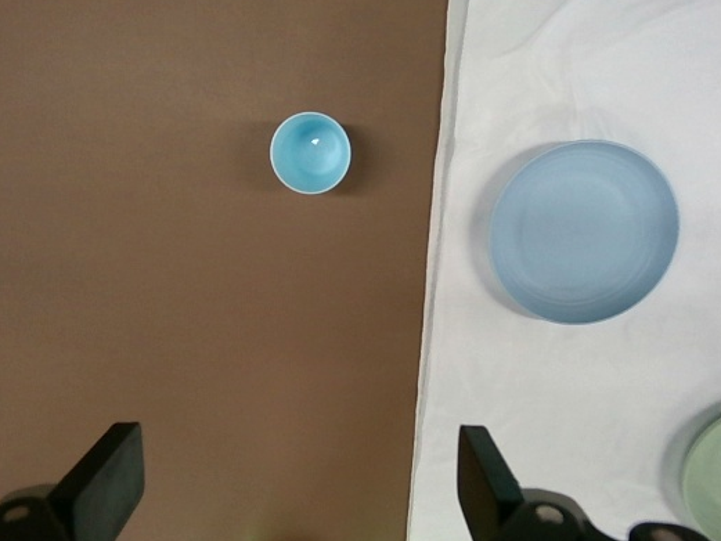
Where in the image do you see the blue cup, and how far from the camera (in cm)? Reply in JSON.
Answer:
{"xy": [310, 152], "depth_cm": 57.3}

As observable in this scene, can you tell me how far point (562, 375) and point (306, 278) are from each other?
12.47 inches

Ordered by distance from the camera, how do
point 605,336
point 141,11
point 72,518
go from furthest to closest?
point 605,336
point 141,11
point 72,518

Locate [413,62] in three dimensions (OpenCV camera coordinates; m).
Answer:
(0.055, -0.219, 0.560)

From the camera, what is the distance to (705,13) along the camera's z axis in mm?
547

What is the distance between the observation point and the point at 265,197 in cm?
59.3

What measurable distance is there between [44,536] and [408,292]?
532 mm

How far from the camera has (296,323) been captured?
62.6 centimetres

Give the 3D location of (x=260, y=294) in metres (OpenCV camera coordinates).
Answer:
(-0.116, 0.027, 0.618)

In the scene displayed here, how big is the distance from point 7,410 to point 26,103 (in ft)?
1.245

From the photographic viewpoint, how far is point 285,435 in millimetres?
658

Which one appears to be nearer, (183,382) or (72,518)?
(72,518)

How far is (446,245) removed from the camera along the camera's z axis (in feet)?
1.977

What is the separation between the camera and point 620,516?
0.675 meters

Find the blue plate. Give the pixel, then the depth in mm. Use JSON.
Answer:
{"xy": [583, 231], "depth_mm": 592}

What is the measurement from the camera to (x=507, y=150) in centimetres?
57.8

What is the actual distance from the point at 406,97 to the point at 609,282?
301 mm

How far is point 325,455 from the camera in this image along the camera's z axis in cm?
66.3

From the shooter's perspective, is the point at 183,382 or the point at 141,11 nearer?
the point at 141,11
